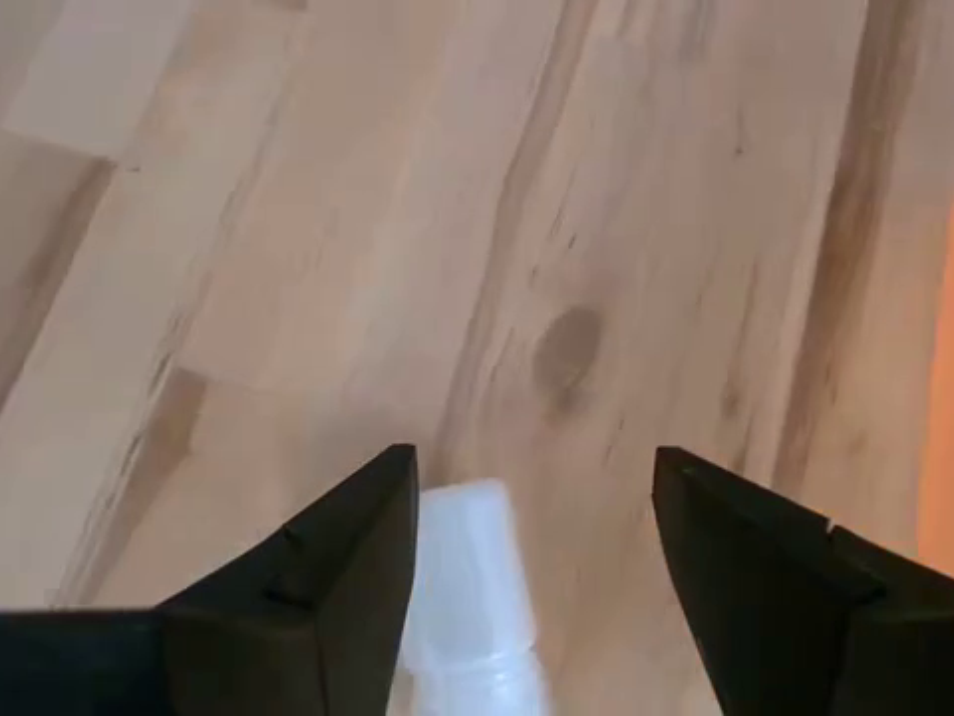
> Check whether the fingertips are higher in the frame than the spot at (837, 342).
no
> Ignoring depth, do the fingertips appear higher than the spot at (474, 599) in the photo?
yes
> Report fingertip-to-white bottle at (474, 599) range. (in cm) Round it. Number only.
7
